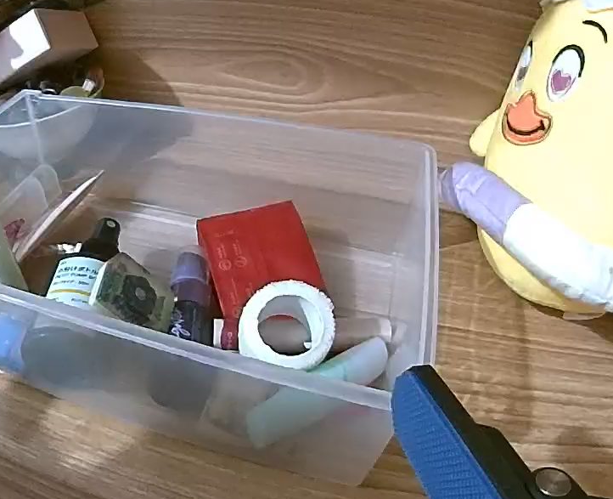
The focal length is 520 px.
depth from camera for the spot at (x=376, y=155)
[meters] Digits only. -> 0.278
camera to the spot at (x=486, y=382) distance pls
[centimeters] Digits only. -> 25.0
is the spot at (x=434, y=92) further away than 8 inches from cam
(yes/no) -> yes
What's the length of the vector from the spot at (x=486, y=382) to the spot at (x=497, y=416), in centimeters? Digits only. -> 2.1
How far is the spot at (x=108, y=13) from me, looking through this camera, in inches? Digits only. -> 14.0
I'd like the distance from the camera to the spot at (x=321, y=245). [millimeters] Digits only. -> 317
